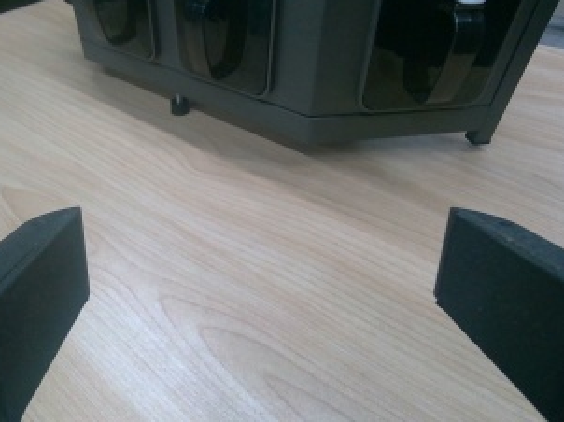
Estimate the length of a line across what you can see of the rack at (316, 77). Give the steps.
True size ≈ 26.7 cm
Edges: (92, 59), (529, 59)
Apparent size = 529 - 92 = 437 px
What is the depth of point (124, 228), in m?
0.19
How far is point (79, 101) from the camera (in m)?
0.29
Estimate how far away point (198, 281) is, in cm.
16.8
